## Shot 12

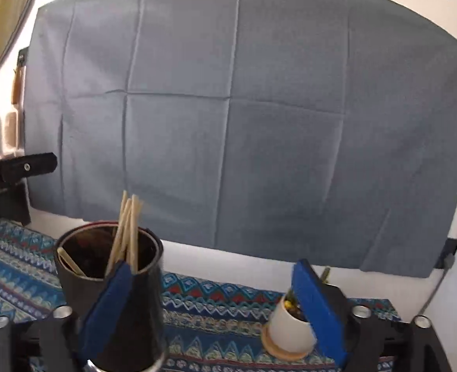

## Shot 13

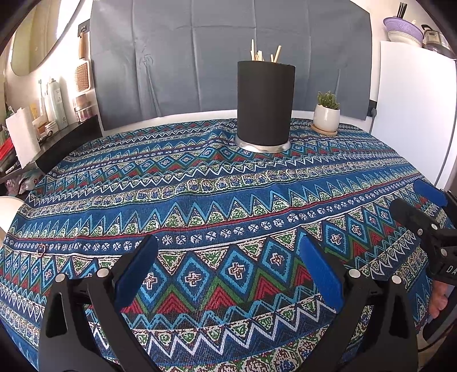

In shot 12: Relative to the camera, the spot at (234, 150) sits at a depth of 43.8 cm.
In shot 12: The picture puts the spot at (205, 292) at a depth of 37.7 cm.
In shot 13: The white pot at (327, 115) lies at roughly 39.1 cm from the camera.
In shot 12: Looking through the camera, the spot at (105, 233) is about 23.4 cm away.
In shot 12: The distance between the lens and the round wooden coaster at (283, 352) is 26.3 cm.
